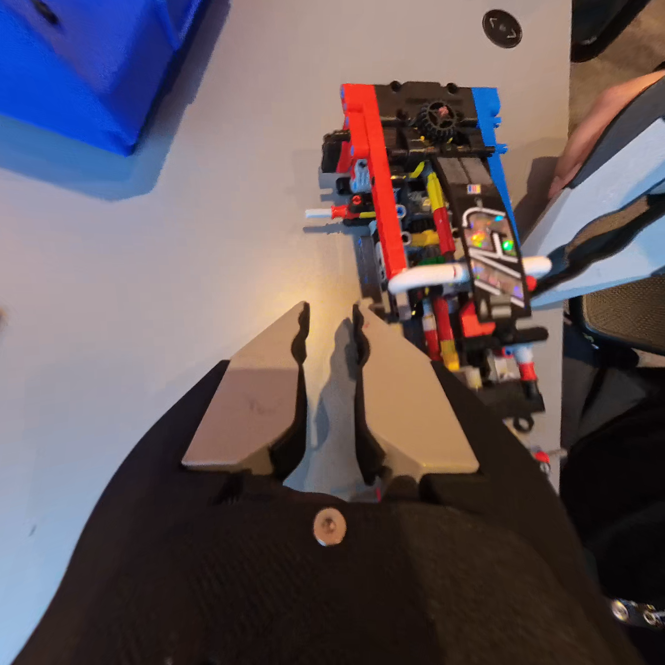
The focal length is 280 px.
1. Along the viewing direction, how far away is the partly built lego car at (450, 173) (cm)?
12.8 cm
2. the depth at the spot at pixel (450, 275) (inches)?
4.7 in
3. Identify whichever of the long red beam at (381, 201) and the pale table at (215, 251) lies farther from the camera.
the pale table
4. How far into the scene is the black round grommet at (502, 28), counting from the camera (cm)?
22.2 cm
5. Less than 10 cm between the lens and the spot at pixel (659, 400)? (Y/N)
N
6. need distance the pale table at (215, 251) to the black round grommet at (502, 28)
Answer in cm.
28.7 cm
